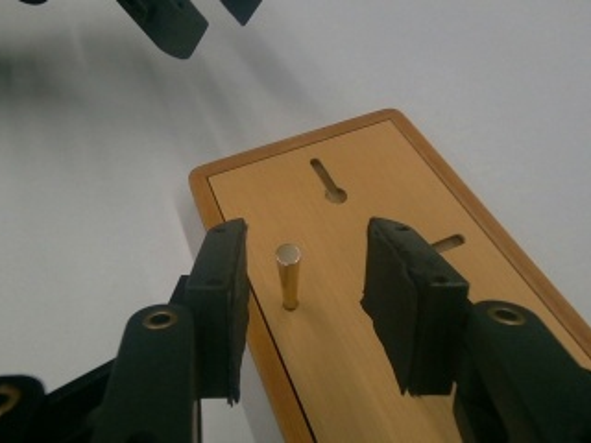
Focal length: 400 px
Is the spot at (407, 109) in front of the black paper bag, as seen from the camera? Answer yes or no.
This image doesn't seem to have a black paper bag in it.
